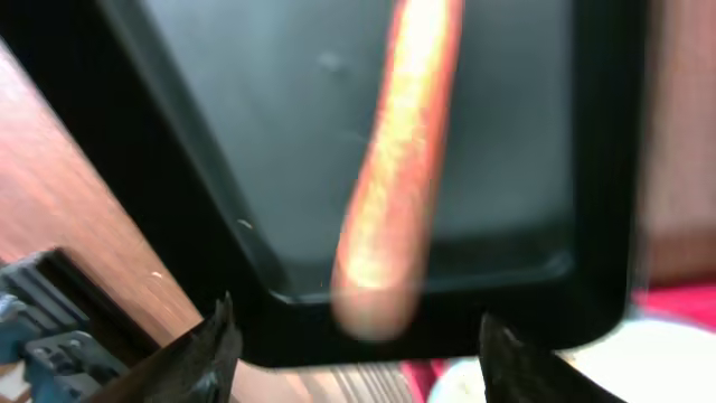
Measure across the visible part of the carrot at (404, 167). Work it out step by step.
Physical size ≈ 3.4 cm
Opposite edges: (364, 160), (440, 175)
Size in the image = √((440 − 364)² + (175 − 160)²) = 77 px
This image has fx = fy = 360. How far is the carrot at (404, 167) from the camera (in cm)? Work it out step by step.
Distance from the camera = focal length × physical size ÷ size in the image = 360 × 3.4 ÷ 77 = 15.9 cm
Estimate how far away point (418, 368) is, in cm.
21.4
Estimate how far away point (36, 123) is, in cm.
17.5
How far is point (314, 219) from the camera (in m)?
0.181
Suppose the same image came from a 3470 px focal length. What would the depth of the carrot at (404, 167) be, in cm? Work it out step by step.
Distance from the camera = focal length × physical size ÷ size in the image = 3470 × 3.4 ÷ 77 = 153.2 cm
